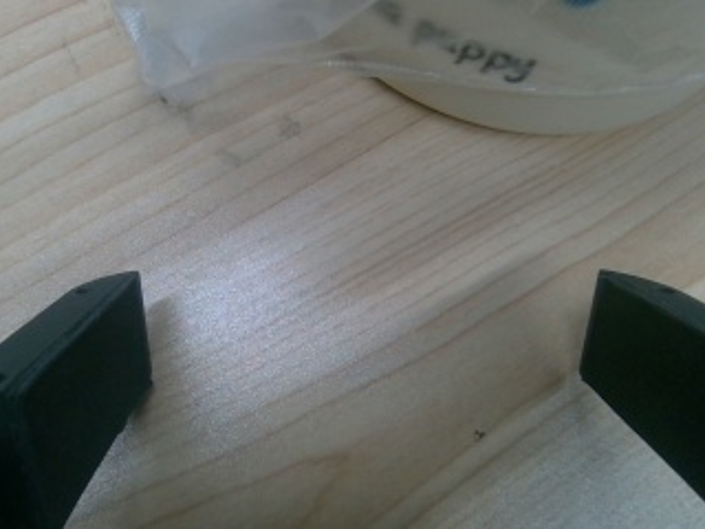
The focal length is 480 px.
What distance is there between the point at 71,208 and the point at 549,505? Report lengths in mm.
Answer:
roughly 120mm
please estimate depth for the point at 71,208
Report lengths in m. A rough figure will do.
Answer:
roughly 0.10m
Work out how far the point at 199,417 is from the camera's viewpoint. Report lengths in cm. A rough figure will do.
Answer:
roughly 9cm
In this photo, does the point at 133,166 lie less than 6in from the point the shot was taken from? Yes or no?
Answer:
yes
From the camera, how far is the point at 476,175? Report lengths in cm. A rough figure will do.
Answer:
roughly 12cm
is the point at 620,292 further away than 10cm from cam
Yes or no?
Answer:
no
